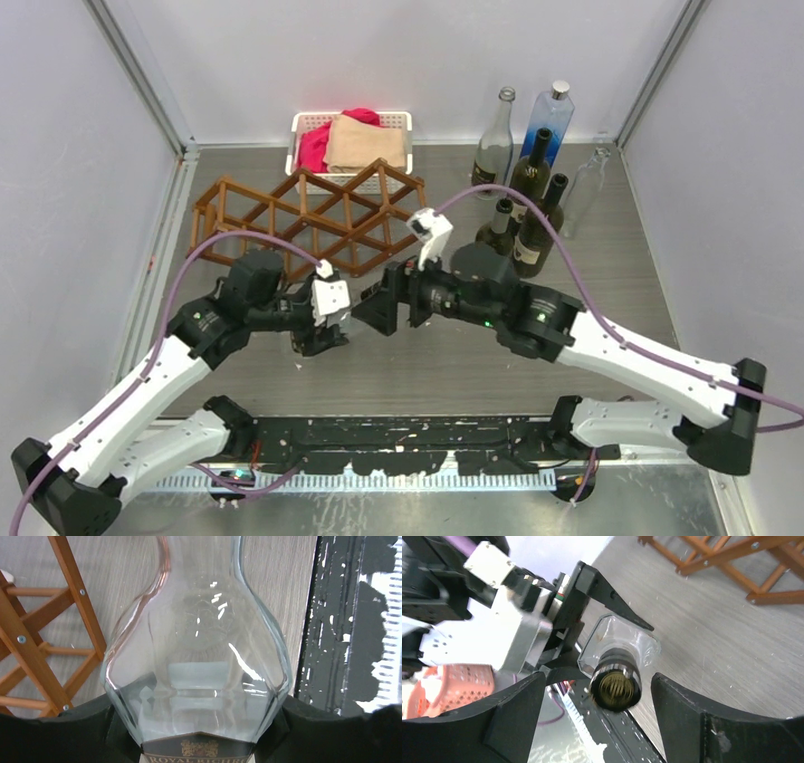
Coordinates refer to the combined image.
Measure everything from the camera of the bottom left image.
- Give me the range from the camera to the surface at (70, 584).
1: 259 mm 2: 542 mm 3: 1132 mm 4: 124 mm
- 1
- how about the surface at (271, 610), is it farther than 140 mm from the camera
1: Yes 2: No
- 1
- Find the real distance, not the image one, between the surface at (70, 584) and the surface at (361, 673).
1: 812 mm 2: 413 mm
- 2
